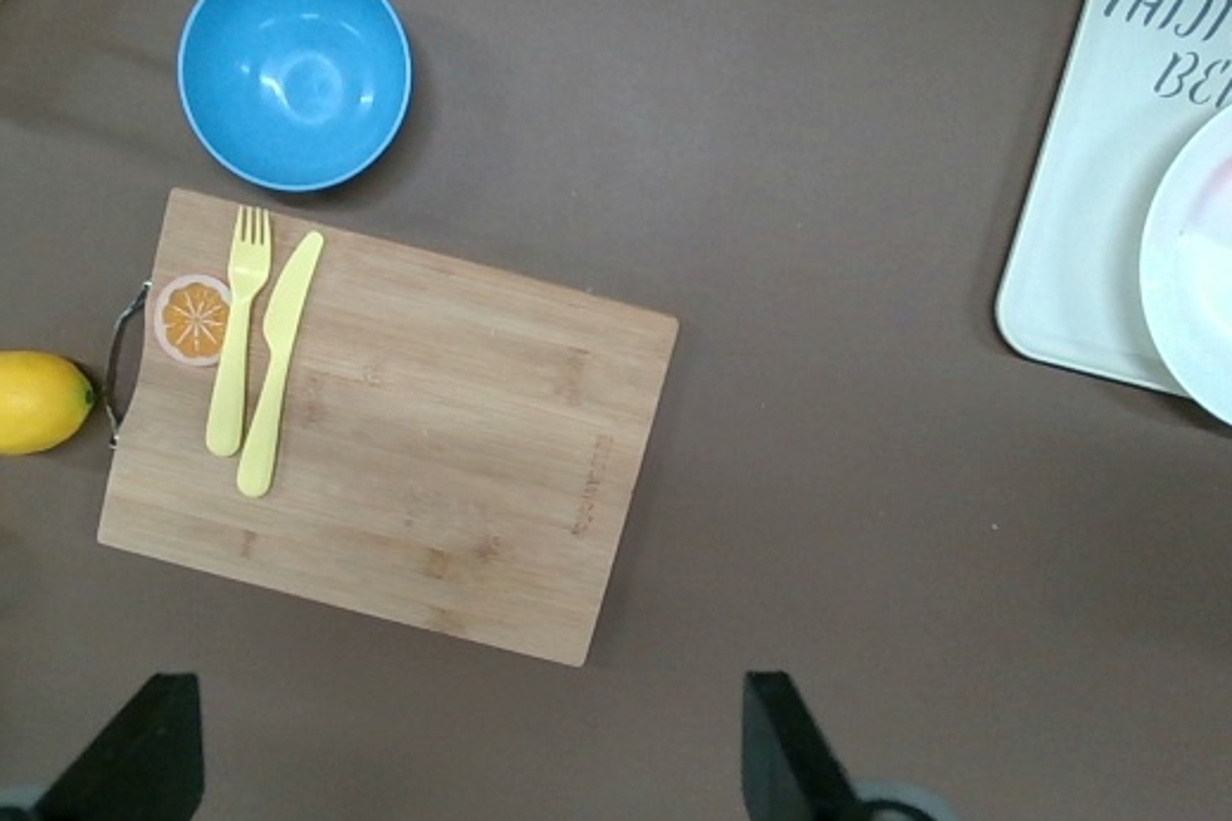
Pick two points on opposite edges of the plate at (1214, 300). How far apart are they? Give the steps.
True size ≈ 18.5 cm
Edges: (1211, 119), (1211, 414)
Apparent size = 414 - 119 = 295 px
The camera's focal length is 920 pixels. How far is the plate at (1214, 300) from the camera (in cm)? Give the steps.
Distance from the camera = focal length * true size / apparent size = 920 * 18.5 / 295 = 57.7 cm
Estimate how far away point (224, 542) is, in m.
0.597
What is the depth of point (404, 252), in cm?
57.7
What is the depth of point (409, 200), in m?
0.585
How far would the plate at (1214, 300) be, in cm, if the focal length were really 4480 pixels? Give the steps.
Distance from the camera = focal length * true size / apparent size = 4480 * 18.5 / 295 = 280.9 cm
